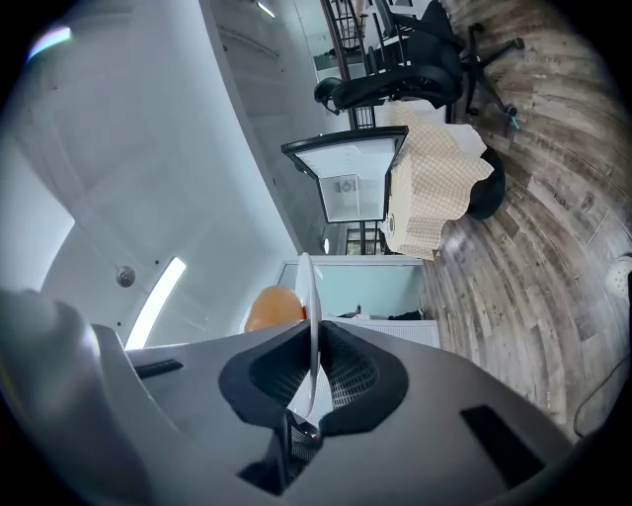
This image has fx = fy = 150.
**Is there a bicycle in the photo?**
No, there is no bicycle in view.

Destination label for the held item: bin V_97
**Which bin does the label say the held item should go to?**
Bin V_97

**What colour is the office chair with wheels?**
The office chair is black.

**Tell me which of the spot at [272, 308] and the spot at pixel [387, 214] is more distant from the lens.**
Out of the spot at [272, 308] and the spot at pixel [387, 214], the one further from the camera is the spot at pixel [387, 214].

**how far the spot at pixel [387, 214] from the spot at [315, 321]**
Measured in 3D, the distance from the spot at pixel [387, 214] to the spot at [315, 321] is 3.7 feet.

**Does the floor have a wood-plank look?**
Yes, it does.

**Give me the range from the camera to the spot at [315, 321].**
Looking through the camera, the spot at [315, 321] is about 0.3 feet away.

